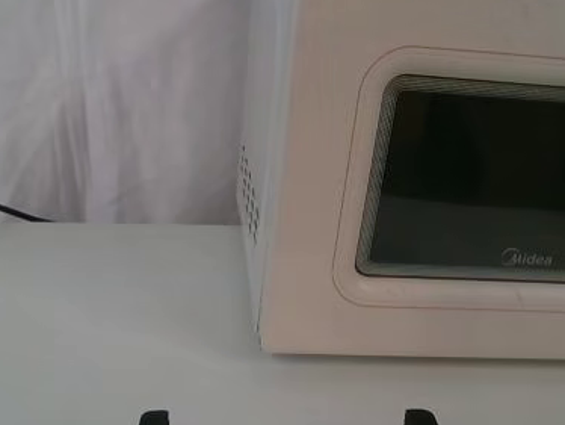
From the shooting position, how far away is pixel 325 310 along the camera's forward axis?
376 mm

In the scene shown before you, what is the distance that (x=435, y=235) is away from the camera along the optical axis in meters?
0.371

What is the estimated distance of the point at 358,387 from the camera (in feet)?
1.249

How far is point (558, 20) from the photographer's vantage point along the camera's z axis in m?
0.324

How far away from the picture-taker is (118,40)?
1.950 ft

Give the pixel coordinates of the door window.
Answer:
(543, 182)

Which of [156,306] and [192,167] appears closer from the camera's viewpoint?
[156,306]

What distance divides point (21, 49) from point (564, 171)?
496 mm

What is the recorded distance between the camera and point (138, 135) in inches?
24.87

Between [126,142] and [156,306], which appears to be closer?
[156,306]

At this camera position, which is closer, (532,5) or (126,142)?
(532,5)

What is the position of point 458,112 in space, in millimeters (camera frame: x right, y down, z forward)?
(98, -55, 340)

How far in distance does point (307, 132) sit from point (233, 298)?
19.4cm

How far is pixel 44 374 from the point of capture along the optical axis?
14.38 inches

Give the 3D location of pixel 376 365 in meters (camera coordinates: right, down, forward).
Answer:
(0.063, 0.103, 0.406)

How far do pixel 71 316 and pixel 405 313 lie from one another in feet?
0.778

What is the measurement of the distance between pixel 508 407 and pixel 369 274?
0.120 meters

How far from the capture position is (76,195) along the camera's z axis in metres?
0.645
